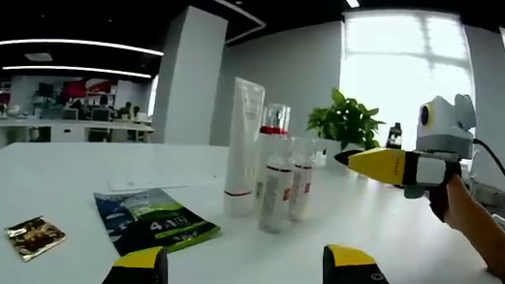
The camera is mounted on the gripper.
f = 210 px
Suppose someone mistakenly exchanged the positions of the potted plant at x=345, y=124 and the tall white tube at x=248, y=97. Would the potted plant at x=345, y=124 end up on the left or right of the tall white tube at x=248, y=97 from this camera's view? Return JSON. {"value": "left"}
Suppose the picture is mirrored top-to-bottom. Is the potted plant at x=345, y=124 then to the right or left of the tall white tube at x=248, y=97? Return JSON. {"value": "right"}
